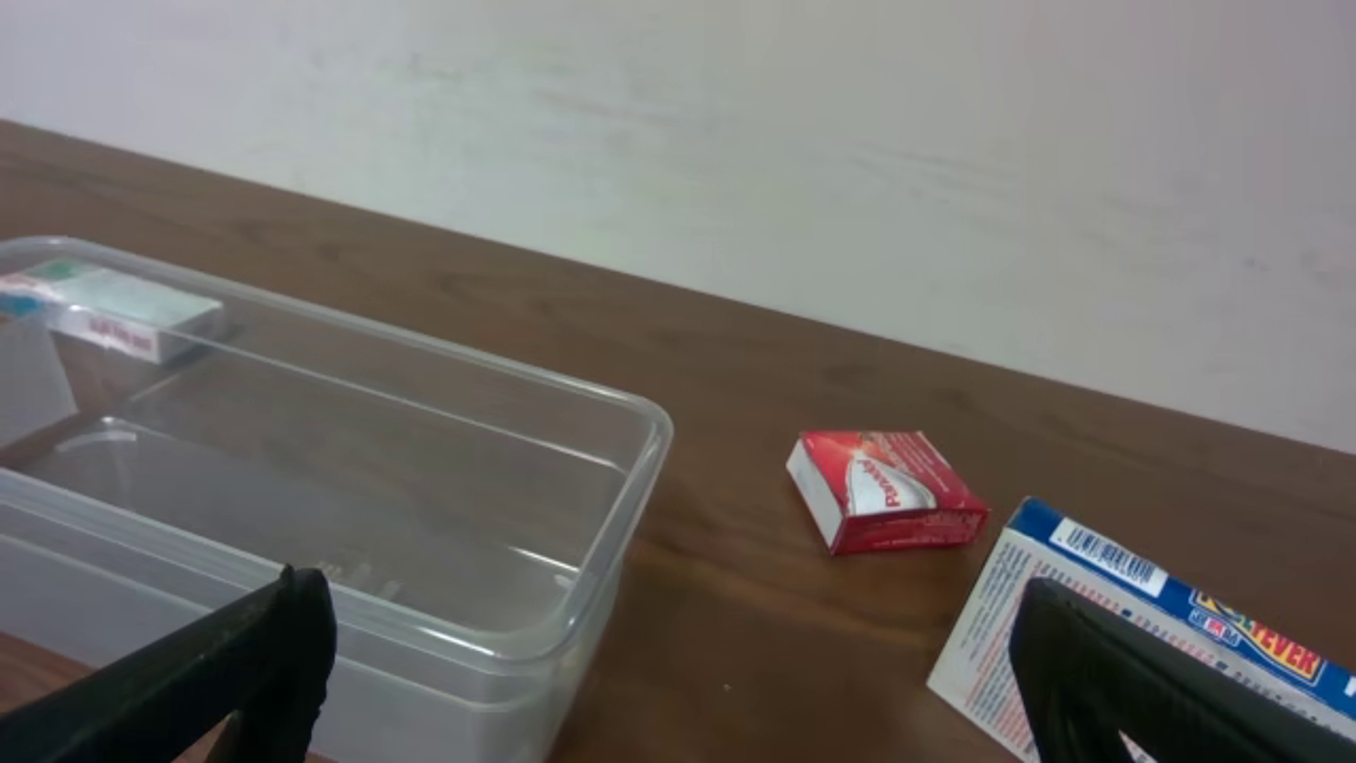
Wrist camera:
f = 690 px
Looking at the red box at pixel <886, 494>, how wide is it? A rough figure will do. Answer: 9 centimeters
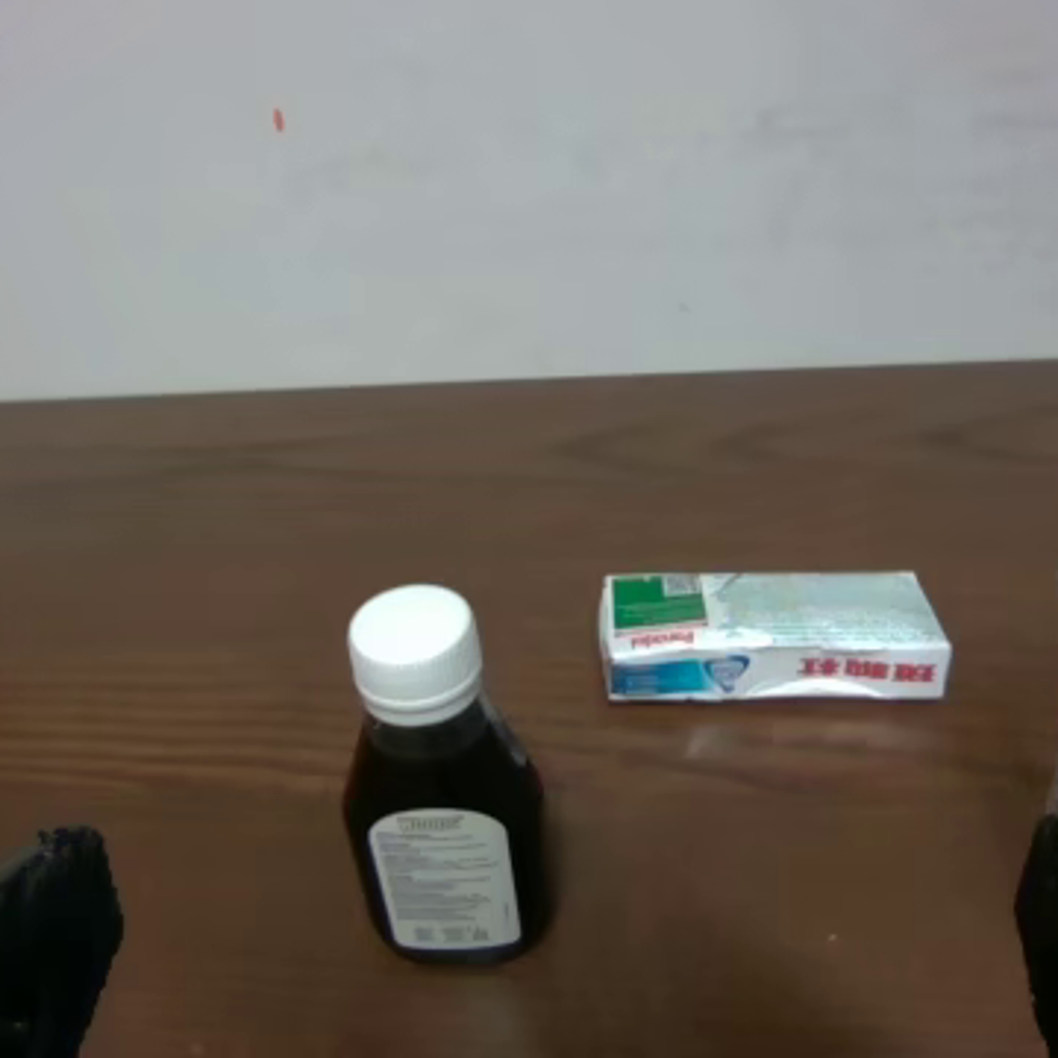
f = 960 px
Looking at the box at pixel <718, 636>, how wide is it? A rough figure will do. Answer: 5 centimeters
